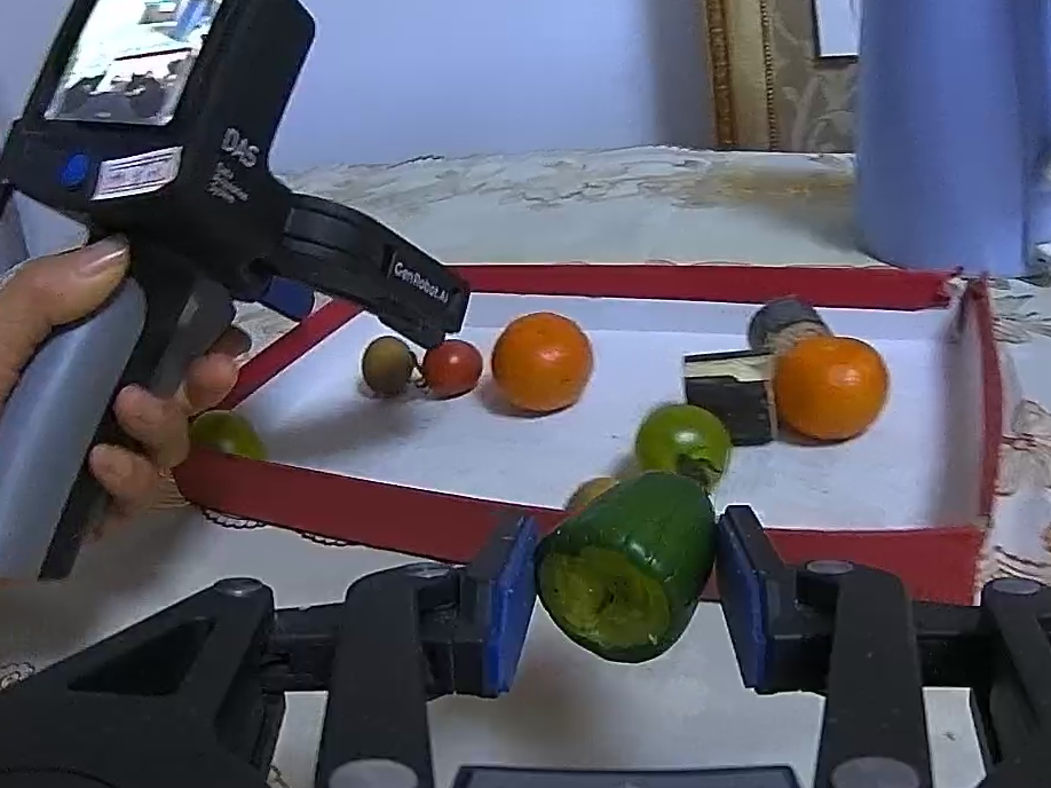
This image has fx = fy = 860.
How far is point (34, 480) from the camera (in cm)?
18.3
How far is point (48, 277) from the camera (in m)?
0.192
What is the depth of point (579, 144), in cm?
112.1
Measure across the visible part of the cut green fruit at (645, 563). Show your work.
Physical span ≈ 3.1 cm
Edges: (559, 624), (713, 516)
Span in the image = √((713 − 559)² + (624 − 516)²) = 188 px
